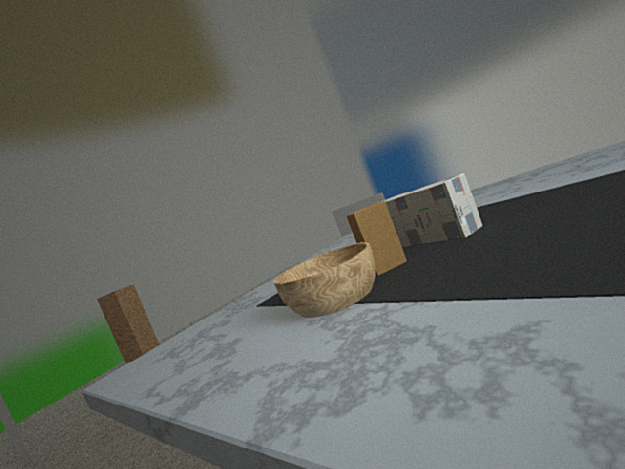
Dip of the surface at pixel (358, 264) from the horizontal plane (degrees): 87°
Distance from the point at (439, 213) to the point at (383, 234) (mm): 89 mm
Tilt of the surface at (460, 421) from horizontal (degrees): 0°
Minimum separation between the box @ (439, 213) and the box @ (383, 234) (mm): 58 mm
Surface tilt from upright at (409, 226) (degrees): 0°
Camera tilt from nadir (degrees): 86°
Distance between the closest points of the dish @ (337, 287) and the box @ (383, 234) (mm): 4 mm
